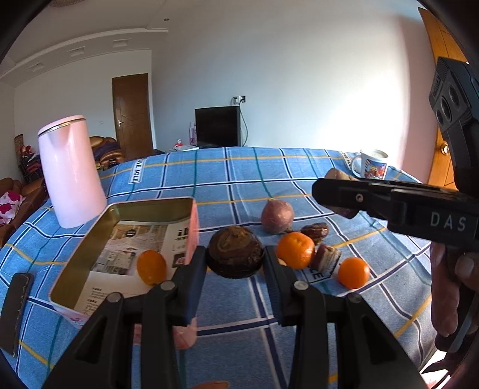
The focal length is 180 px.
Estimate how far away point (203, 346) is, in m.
0.122
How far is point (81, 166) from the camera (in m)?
0.258
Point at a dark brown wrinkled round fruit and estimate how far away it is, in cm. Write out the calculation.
Position in the image: (236, 256)
Endpoints: (206, 252), (263, 252)
Apparent span = 263 - 206 = 57 px
Real span ≈ 3.5 cm
Depth = focal length * real span / apparent span = 180 * 3.5 / 57 = 11.1 cm
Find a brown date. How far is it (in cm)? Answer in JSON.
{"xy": [314, 230], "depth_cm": 22.4}
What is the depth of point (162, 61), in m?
2.578
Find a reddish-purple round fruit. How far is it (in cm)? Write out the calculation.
Position in the image: (276, 216)
Endpoints: (273, 234), (280, 199)
Apparent span = sqrt((280 - 273)^2 + (234 - 199)^2) = 36 px
Real span ≈ 4.9 cm
Depth = focal length * real span / apparent span = 180 * 4.9 / 36 = 24.5 cm
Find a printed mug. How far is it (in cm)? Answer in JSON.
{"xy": [371, 165], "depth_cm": 38.7}
